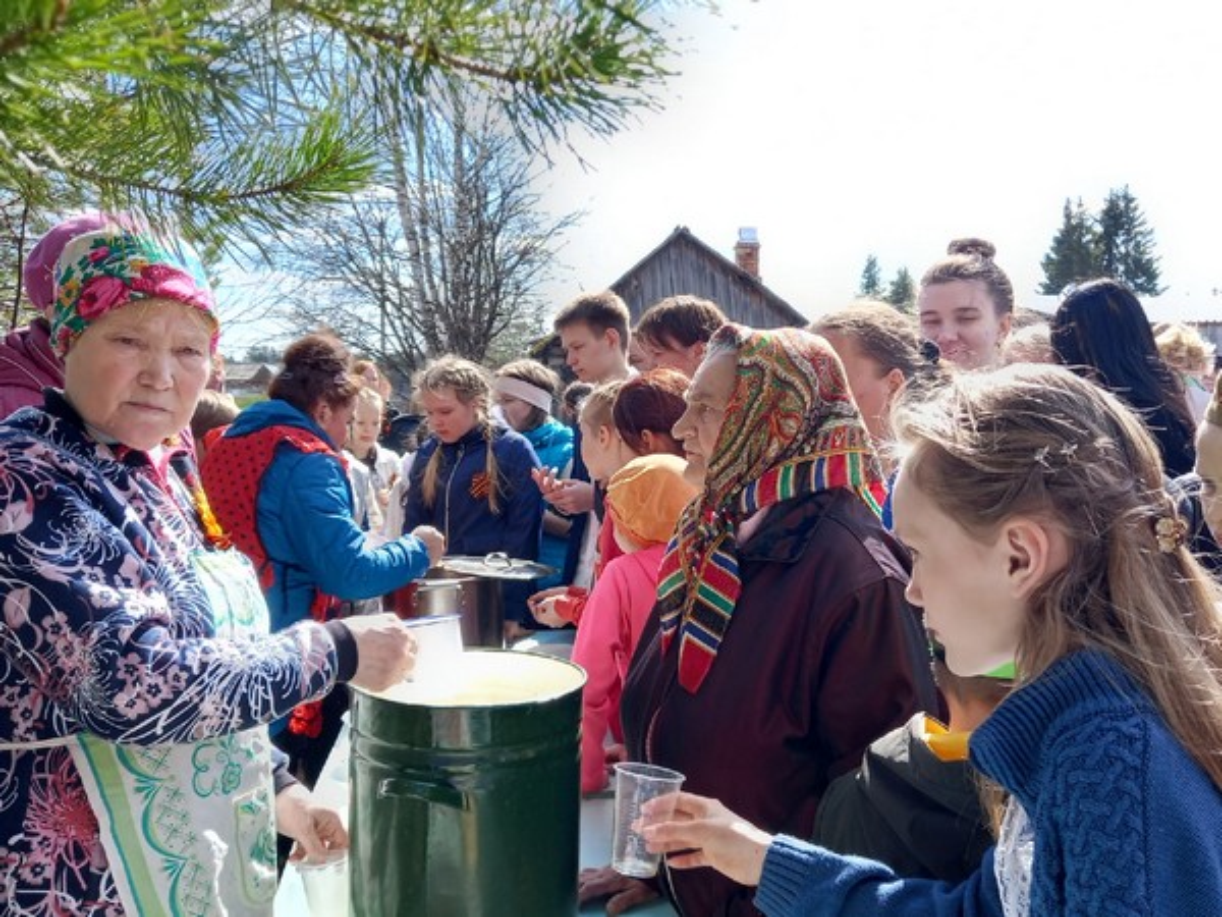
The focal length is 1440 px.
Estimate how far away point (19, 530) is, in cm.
184.1
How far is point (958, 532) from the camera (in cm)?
181.1
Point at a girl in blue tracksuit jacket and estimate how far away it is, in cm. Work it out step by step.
Location: (473, 473)
Edge pixels: (436, 359), (522, 620)
Span in the image = √((522 − 436)² + (620 − 359)²) = 275 px
True span ≈ 78.5 cm
Depth = focal length × true span ÷ span in the image = 1440 × 78.5 ÷ 275 = 411.1 cm
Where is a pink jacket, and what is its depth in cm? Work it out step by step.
Location: (612, 649)
Edge pixels: (581, 789), (634, 551)
Span in the image = √((634 − 581)² + (789 − 551)²) = 244 px
True span ≈ 44.8 cm
Depth = focal length × true span ÷ span in the image = 1440 × 44.8 ÷ 244 = 264.4 cm
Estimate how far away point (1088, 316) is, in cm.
309.3
